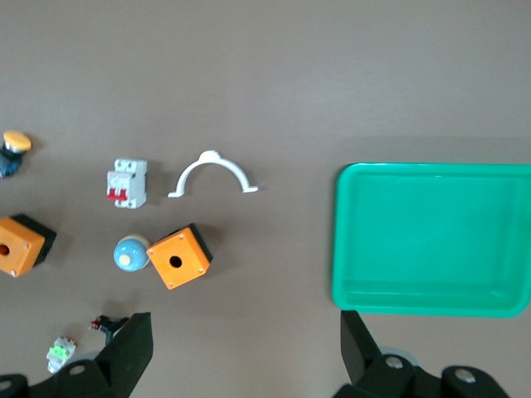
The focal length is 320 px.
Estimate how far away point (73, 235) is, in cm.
59.5
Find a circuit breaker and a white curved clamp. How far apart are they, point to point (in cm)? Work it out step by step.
Circuit breaker: at (126, 182), depth: about 50.1 cm
White curved clamp: at (209, 157), depth: about 53.5 cm
Offset across the image: about 13.1 cm
Depth offset = 53.5 - 50.1 = 3.4 cm
Distance = sqrt(offset across the image^2 + depth offset^2) = sqrt(13.1^2 + 3.4^2) = 13.5 cm
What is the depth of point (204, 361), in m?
0.636
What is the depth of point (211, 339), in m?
0.624
